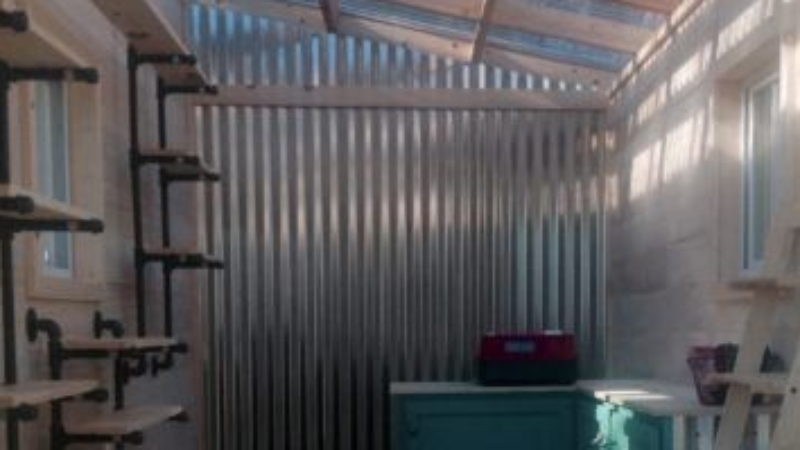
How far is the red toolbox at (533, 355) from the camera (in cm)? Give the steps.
Endpoints: (477, 358), (578, 358)
Real size ≈ 39.2 cm
Size in the image = 578 - 477 = 101 px
Focal length ≈ 1270 px
Distance from the camera = focal length * real size / size in the image = 1270 * 39.2 / 101 = 492.9 cm
